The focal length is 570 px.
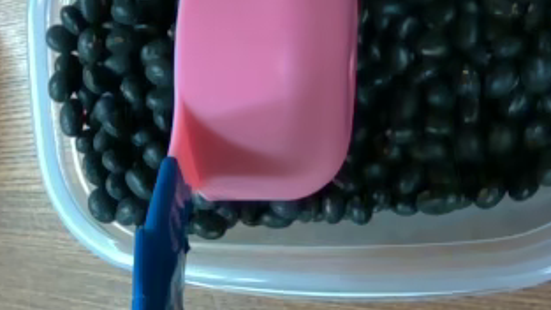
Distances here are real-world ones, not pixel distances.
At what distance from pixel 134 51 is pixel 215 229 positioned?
2.18 inches

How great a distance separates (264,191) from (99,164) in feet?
0.180

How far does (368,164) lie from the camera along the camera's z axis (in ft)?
0.553

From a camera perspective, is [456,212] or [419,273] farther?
[456,212]

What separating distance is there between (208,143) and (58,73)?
61 mm

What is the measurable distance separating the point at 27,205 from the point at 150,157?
13.8 cm

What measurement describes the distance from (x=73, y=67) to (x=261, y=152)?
6.8 cm

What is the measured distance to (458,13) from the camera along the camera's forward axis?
169mm

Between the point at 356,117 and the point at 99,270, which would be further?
the point at 99,270

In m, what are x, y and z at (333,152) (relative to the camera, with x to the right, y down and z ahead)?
(0.013, -0.001, 0.137)

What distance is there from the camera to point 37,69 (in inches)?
6.52

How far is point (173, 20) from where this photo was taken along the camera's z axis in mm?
159

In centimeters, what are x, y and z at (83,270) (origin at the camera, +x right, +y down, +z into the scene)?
(-8.9, 5.4, 25.4)

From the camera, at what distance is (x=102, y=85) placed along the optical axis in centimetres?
16.0

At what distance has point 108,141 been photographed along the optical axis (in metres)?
0.161

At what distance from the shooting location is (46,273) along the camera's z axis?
0.262 metres

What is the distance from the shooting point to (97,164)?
0.163m

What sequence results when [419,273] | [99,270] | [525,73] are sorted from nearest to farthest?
1. [419,273]
2. [525,73]
3. [99,270]

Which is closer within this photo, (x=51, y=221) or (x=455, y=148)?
(x=455, y=148)

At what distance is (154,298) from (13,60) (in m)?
0.222

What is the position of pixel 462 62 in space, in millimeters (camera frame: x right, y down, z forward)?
(49, -25, 168)

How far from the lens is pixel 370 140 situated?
171 millimetres

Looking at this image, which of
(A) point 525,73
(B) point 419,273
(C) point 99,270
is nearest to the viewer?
(B) point 419,273
